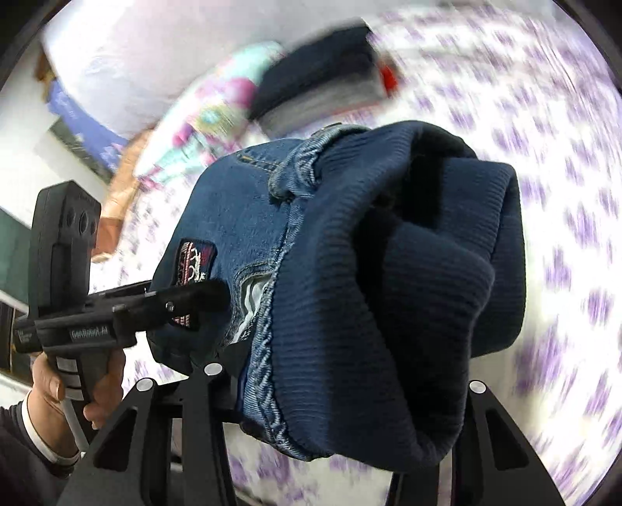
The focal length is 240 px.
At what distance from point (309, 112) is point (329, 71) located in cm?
8.6

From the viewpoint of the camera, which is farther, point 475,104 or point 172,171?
point 172,171

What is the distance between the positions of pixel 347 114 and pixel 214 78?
1.384 feet

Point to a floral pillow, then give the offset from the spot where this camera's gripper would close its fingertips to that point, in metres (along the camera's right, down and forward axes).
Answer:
(210,117), offset (-0.202, -0.326, 0.248)

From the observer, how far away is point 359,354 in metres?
0.06

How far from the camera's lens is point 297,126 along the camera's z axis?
0.37 metres

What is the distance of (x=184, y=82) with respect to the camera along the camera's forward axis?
22.09 inches

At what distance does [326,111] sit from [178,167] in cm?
38.5

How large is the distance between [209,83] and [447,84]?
1.854ft

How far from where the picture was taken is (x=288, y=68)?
0.32m

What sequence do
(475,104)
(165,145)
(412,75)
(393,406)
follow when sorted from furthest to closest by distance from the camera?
1. (165,145)
2. (412,75)
3. (475,104)
4. (393,406)

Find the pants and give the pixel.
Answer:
(241, 218)

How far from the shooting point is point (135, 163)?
0.62 meters

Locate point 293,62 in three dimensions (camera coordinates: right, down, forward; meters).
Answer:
(-0.033, -0.361, 0.317)

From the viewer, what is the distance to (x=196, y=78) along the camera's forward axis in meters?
0.56

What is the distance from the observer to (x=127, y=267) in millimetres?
467

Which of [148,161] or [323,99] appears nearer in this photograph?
[323,99]

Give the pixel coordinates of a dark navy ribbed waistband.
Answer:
(393,280)

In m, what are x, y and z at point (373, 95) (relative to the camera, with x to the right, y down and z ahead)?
(0.100, -0.277, 0.315)

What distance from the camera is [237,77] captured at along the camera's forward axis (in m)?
0.41
